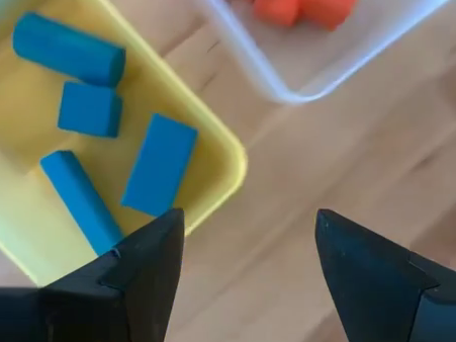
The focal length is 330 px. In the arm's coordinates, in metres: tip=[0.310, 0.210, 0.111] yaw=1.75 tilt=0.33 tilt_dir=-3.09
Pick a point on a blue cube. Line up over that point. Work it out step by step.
Blue cube: pixel (92, 104)
Spot straight below the gripper: (233, 193)
Error right in the image ≈ -0.087 m
Error up in the image ≈ 0.057 m
Image right, in the arm's axes = (cos(yaw), sin(yaw)) = (cos(1.75), sin(1.75)) = (-0.178, 0.984)
Image up, in the arm's axes = (-sin(yaw), cos(yaw)) = (-0.984, -0.178)
Move = error right × image right + error up × image up = -0.087 × (-0.178, 0.984) + 0.057 × (-0.984, -0.178) = (-0.041, -0.096) m
Goal = tip + move = (0.310, 0.210) + (-0.041, -0.096) = (0.269, 0.114) m
Distance to move = √((-0.041)² + (-0.096)²) = 0.104 m
Lined up before the move (within 0.02 m)? 0.104 ≥ 0.02, so no
